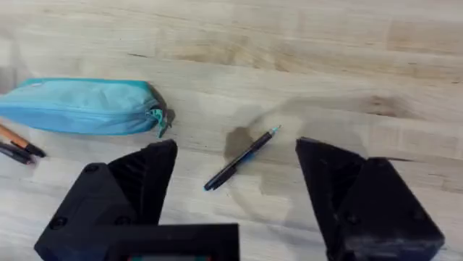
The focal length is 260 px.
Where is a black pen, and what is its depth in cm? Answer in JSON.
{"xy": [226, 173], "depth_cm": 39.2}
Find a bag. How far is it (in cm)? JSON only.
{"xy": [84, 106], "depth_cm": 33.3}
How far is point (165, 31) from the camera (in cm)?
41.0
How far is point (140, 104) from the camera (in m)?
0.36
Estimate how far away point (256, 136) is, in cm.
39.4
